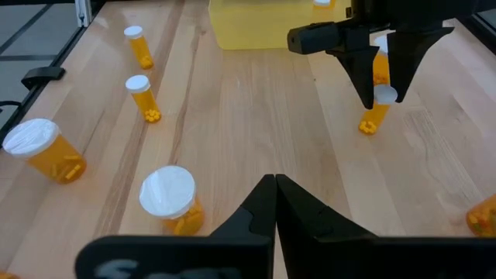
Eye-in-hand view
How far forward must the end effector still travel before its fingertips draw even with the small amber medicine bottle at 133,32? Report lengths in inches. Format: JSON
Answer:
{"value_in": 11.8}
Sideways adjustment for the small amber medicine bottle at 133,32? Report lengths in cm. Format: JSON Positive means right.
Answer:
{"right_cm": -18.1}
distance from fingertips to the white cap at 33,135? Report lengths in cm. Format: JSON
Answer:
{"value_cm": 25.9}
